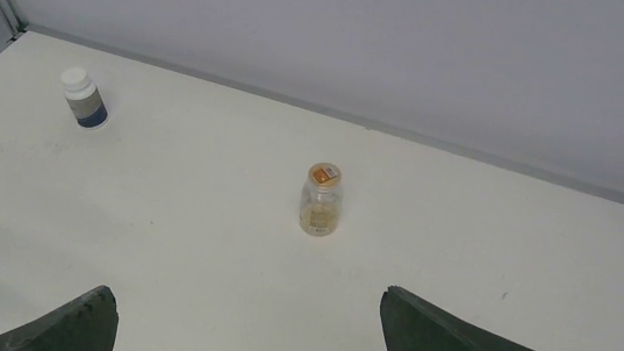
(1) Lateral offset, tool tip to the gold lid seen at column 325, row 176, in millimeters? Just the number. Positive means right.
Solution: +84
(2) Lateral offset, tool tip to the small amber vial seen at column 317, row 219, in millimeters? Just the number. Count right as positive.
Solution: +80
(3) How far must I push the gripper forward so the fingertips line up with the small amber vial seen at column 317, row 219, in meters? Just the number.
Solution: 0.298
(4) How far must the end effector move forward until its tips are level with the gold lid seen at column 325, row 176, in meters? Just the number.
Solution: 0.310
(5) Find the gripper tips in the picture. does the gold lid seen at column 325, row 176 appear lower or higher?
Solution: higher
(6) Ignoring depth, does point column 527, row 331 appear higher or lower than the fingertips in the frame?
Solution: lower
